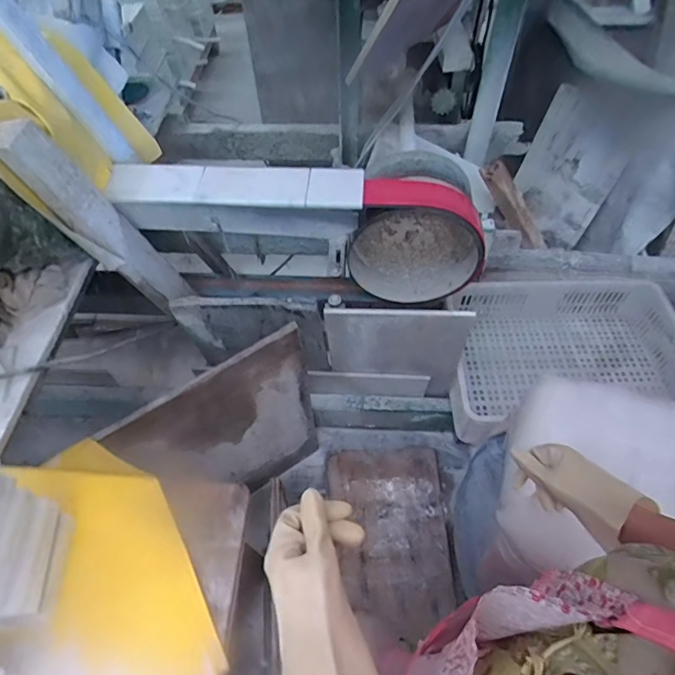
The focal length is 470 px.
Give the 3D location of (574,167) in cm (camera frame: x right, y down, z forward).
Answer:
(79.4, -56.8, 156.0)

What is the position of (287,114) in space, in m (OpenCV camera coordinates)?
(-0.173, -0.778, 1.629)

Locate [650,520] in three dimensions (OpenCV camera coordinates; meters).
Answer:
(0.324, 0.189, 0.482)

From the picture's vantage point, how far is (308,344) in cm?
106.9

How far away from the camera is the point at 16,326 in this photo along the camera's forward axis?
76.9 cm

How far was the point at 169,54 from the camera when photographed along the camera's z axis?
6.592ft

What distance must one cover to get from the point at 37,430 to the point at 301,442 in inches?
30.15

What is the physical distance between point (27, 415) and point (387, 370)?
1.015 m

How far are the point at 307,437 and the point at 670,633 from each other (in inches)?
42.54

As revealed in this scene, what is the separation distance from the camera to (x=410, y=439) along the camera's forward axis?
1458 mm

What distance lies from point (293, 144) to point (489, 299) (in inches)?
30.46

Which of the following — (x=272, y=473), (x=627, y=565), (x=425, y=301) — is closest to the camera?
(x=627, y=565)

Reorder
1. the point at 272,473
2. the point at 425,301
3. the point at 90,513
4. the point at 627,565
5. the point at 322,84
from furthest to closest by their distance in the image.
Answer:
the point at 322,84, the point at 272,473, the point at 425,301, the point at 90,513, the point at 627,565

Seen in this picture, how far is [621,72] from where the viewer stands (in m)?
1.084

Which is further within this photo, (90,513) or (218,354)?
(218,354)

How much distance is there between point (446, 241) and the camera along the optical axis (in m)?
1.018

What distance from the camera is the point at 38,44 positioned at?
751mm

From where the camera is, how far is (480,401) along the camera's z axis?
1264 mm

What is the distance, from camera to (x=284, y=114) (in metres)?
1.625

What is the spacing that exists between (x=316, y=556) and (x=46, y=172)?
0.682 meters

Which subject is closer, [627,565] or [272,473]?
[627,565]

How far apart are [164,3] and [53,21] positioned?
1.544 m
